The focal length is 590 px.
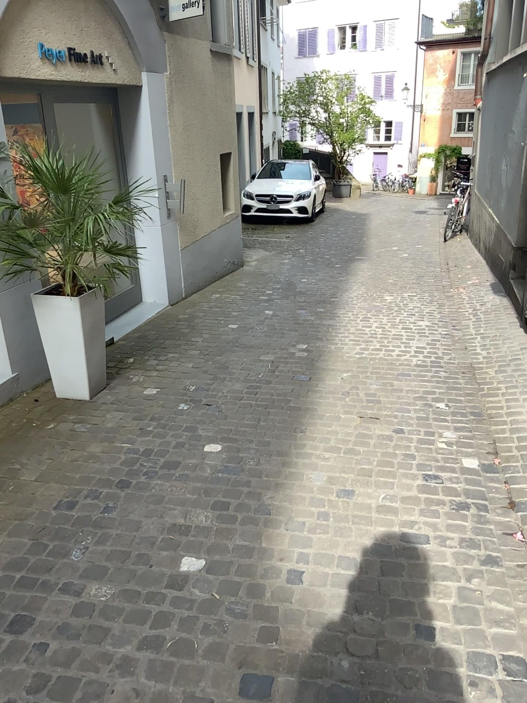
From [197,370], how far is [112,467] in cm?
136

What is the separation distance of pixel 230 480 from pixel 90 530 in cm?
69

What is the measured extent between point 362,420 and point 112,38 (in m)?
3.62

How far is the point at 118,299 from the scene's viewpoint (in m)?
4.97

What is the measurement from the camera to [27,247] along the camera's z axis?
336 centimetres

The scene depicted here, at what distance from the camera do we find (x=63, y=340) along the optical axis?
3654mm

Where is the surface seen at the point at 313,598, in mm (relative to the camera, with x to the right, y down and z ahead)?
(182, 916, 2107)

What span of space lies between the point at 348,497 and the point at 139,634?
1140mm

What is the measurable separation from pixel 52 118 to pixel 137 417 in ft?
7.94

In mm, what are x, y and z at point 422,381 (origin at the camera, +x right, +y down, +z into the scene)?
(1101, 260, 4023)

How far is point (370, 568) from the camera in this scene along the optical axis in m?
2.25

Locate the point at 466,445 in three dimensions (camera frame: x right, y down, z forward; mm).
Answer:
(1111, 550, 3189)

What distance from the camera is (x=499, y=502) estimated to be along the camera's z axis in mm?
2658

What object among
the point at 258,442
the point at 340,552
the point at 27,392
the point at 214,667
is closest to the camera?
the point at 214,667

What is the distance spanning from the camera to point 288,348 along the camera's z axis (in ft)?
15.3

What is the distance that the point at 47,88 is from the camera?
171 inches

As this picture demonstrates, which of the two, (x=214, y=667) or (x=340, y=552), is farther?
(x=340, y=552)

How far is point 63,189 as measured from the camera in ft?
10.8

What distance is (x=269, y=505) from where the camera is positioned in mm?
2660

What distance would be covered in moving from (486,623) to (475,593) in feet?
0.44

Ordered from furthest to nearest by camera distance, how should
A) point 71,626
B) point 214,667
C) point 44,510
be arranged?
point 44,510 → point 71,626 → point 214,667

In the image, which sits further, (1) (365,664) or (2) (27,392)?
(2) (27,392)

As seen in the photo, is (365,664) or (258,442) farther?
(258,442)
